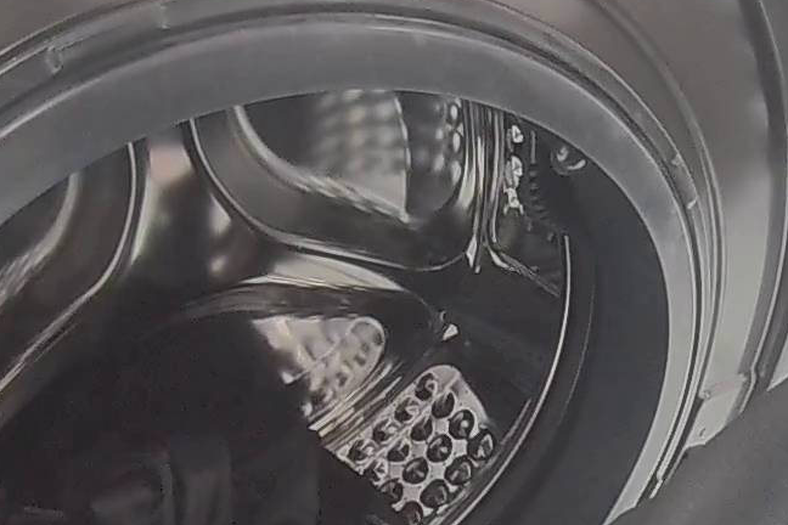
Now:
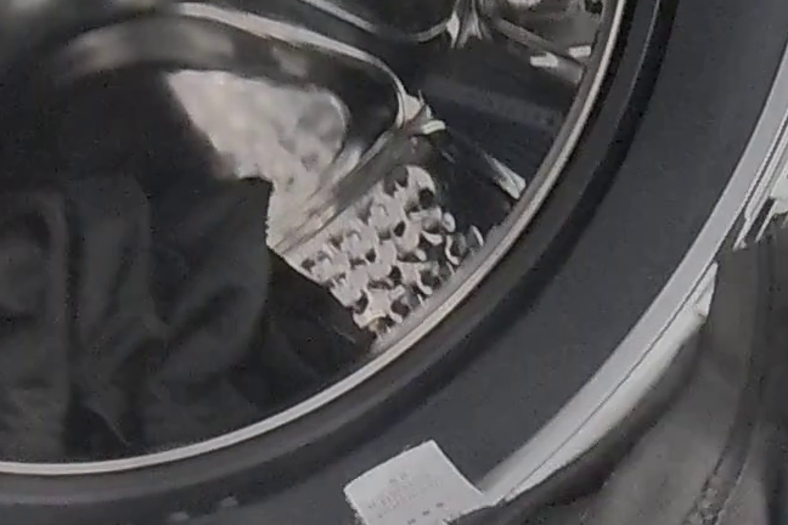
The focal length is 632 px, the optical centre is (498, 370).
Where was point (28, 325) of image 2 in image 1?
out of view
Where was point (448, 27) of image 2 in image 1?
[466, 254]
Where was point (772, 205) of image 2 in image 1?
[685, 446]
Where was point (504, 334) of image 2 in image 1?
out of view
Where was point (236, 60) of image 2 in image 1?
[292, 306]
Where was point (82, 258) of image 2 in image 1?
[183, 499]
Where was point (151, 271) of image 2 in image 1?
[232, 505]
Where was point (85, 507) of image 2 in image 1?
out of view
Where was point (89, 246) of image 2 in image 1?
[188, 490]
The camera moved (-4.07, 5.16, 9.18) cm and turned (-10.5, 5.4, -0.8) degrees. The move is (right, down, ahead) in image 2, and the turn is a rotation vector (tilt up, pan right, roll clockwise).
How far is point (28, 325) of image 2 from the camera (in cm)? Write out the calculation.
Match in image 1: out of view, so can't triangulate
Depth: about 19.9 cm
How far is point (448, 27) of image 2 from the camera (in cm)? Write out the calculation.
Match in image 1: (466, 254)
Lens distortion: too large to triangulate
Depth: about 42.9 cm
